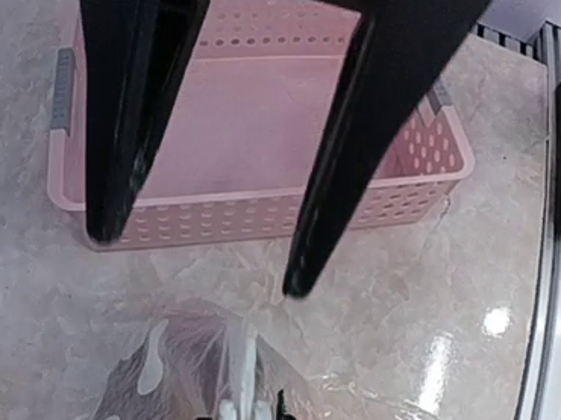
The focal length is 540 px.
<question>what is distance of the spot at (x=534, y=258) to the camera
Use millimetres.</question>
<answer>438 millimetres</answer>
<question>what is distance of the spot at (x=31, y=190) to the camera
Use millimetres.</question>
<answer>406 millimetres</answer>
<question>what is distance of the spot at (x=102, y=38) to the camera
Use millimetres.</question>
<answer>87 millimetres</answer>
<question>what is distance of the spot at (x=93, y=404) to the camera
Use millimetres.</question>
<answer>335 millimetres</answer>
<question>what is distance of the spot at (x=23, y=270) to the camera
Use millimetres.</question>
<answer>373 millimetres</answer>
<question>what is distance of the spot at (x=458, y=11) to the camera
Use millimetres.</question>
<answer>80 millimetres</answer>
